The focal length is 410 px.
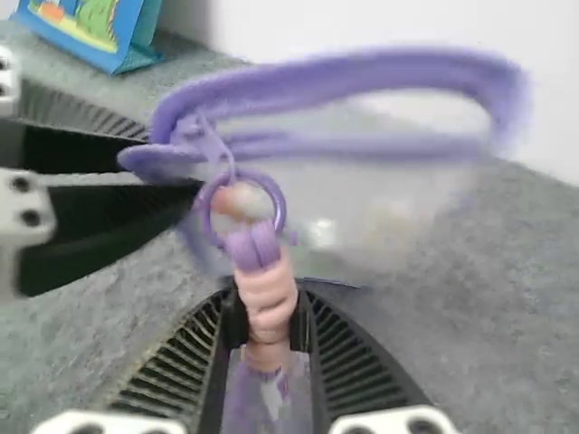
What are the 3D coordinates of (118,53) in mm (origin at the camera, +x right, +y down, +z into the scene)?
(-213, -194, 486)

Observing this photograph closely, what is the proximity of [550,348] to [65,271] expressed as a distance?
0.319m

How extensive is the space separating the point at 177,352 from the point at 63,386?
0.655 ft

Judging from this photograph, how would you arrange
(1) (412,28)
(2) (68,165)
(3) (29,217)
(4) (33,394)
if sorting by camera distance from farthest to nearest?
(1) (412,28), (4) (33,394), (2) (68,165), (3) (29,217)

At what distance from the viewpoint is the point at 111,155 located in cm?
14.5

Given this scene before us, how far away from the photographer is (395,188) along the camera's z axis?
40.6 centimetres

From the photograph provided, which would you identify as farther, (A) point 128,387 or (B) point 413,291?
(B) point 413,291

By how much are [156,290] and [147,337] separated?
3.7cm

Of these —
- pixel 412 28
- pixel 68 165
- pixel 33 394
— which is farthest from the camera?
pixel 412 28

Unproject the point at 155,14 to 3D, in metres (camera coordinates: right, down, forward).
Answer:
(-0.171, -0.244, 0.491)

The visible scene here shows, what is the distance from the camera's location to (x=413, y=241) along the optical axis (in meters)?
0.358

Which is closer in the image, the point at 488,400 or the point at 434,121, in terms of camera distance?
the point at 488,400

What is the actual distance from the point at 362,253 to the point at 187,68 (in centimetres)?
35.2

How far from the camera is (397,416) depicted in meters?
0.074

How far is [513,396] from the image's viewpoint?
270 mm

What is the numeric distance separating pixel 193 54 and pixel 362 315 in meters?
0.434

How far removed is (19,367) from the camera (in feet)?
0.816

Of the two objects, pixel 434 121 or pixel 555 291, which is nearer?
pixel 555 291

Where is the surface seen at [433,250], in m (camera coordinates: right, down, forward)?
(0.117, 0.029, 0.352)

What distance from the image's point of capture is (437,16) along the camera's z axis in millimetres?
422

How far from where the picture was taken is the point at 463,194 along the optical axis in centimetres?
41.0

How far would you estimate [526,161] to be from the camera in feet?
1.496

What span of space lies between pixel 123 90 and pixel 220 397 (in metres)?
0.464
